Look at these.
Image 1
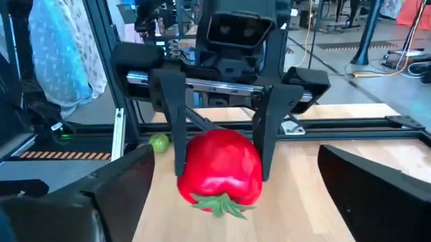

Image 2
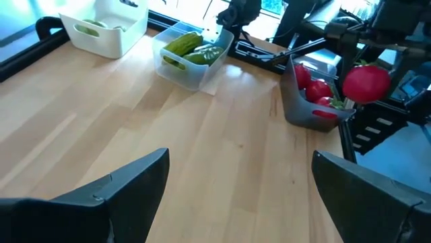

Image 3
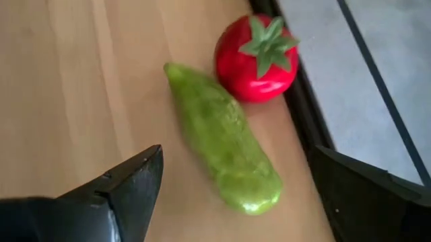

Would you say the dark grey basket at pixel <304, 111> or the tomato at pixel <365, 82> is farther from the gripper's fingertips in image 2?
The dark grey basket
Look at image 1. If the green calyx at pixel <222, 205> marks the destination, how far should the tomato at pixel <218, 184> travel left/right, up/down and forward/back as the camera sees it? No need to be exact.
Right 2mm, then down 13mm, then back 1mm
